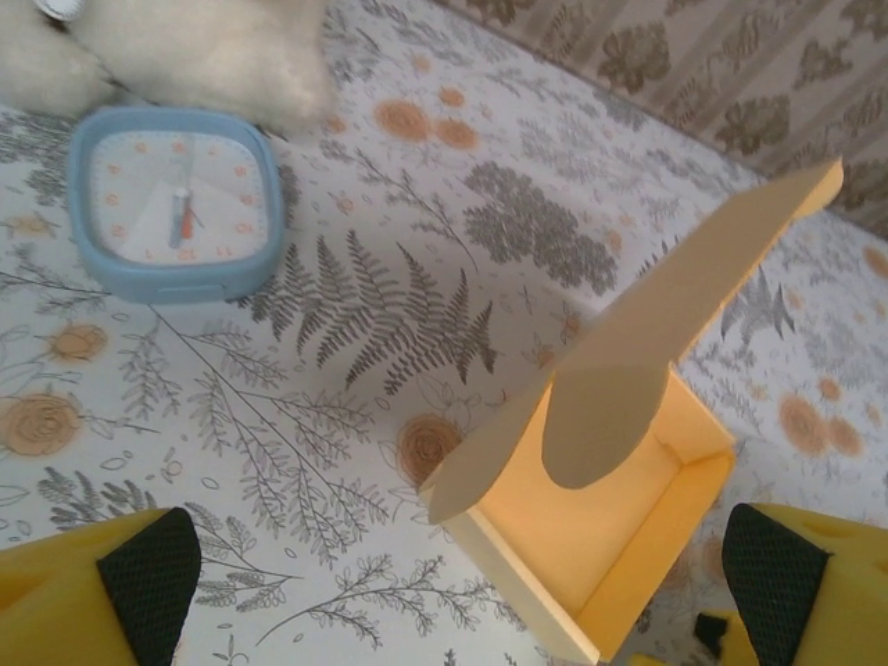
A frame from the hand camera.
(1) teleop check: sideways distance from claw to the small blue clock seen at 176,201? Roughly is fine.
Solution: Left 13 centimeters.
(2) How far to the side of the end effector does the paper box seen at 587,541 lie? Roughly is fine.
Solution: Right 7 centimeters.
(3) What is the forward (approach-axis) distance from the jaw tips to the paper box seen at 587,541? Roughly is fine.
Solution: About 14 centimeters.
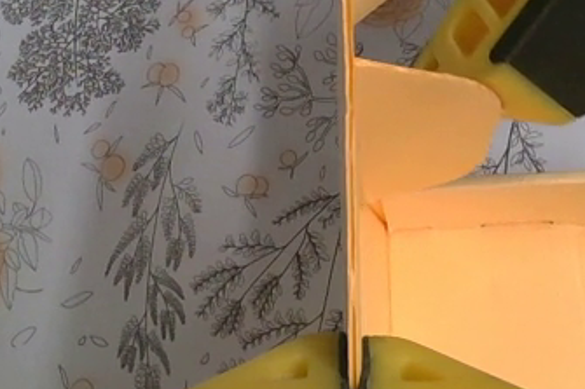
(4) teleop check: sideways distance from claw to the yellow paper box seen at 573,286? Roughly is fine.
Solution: Right 8 centimeters.
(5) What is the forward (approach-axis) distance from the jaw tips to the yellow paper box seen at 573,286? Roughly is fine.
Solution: About 12 centimeters.
